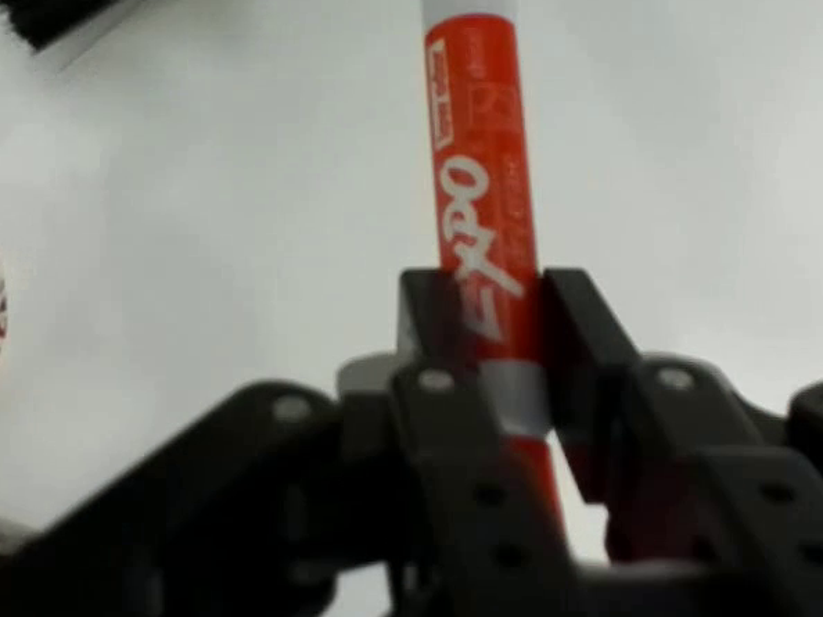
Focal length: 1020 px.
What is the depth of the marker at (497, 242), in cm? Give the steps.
Real span ≈ 1.6 cm
Endpoints: (438, 248), (535, 239)
Apparent span = √((535 - 438)² + (248 - 239)²) = 97 px
Distance = focal length · real span / apparent span = 1020 · 1.6 / 97 = 16.8 cm
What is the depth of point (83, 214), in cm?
26.4
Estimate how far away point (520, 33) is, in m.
0.242
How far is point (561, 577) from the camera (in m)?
0.086
